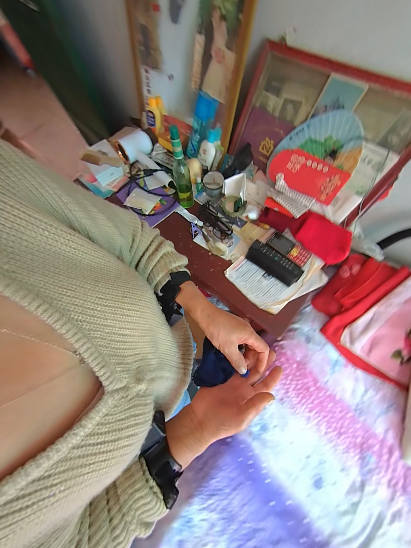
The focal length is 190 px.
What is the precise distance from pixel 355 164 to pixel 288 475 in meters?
0.88

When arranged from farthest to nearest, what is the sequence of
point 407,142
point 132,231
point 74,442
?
point 407,142
point 132,231
point 74,442

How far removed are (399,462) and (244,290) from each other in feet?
2.31

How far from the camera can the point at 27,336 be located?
14.8cm

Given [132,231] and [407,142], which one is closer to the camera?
[132,231]

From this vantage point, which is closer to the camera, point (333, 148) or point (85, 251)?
point (85, 251)

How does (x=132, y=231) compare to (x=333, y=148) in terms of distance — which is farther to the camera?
(x=333, y=148)

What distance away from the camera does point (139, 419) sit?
197 millimetres

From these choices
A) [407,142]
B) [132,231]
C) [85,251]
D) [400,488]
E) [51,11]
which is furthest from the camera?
[51,11]

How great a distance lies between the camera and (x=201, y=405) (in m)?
0.29

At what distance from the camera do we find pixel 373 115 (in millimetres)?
419

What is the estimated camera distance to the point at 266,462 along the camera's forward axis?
1.868 feet

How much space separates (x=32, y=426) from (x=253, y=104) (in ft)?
2.46

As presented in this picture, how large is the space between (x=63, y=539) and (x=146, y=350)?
0.524 ft

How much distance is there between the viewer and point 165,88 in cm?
84.3

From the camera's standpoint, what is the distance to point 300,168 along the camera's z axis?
50.7 cm

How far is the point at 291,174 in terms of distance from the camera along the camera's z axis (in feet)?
1.71

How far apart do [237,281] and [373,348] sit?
52.5 centimetres

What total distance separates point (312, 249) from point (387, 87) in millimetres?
356

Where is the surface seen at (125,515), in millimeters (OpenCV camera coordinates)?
(-97, 291, 226)

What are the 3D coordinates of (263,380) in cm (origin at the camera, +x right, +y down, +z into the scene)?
(9.7, 17.8, 31.2)

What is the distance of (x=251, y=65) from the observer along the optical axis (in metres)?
0.49

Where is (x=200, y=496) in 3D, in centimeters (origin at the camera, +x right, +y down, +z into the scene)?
(-1.6, 65.5, 55.2)
